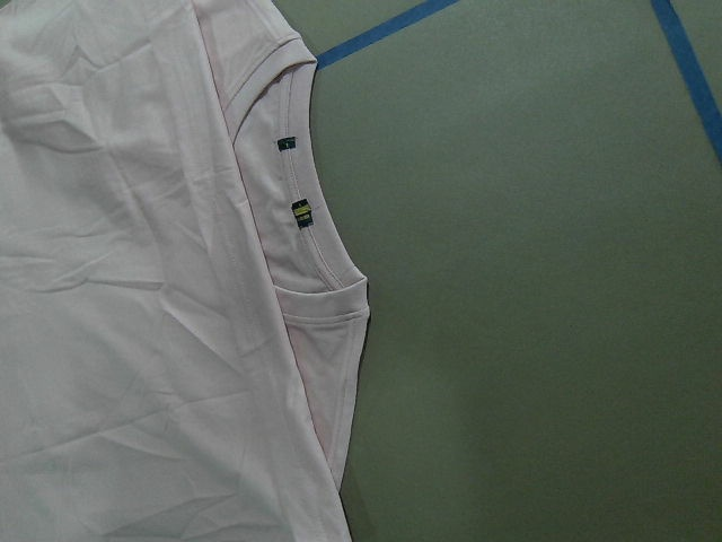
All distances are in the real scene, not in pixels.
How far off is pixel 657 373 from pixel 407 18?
0.852 ft

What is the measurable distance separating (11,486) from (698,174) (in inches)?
21.02

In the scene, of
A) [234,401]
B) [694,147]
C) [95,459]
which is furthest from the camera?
[95,459]

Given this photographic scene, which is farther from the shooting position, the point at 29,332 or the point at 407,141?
the point at 29,332

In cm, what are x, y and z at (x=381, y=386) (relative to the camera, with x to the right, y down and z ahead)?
(1.2, 7.4, 32.9)

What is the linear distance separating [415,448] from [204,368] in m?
0.157

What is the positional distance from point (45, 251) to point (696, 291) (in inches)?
18.02

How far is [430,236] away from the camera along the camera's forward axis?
32.5 centimetres

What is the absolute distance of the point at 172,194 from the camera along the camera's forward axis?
0.383m

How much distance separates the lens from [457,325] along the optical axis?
316 mm

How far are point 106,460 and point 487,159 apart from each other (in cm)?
34.4

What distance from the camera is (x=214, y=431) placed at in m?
0.362

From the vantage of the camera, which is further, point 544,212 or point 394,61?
point 394,61

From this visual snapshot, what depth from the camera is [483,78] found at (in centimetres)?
32.0

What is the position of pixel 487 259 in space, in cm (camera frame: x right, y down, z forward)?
(7.5, -0.6, 31.3)

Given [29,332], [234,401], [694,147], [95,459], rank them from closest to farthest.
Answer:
[694,147], [234,401], [95,459], [29,332]

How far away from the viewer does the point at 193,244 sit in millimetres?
376

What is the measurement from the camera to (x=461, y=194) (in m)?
0.320

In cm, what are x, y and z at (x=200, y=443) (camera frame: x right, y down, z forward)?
(-11.3, 12.2, 36.5)

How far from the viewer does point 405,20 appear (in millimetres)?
337

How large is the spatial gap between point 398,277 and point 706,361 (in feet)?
0.569

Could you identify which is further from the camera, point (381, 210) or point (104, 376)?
point (104, 376)

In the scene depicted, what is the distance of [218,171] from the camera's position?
1.217 ft
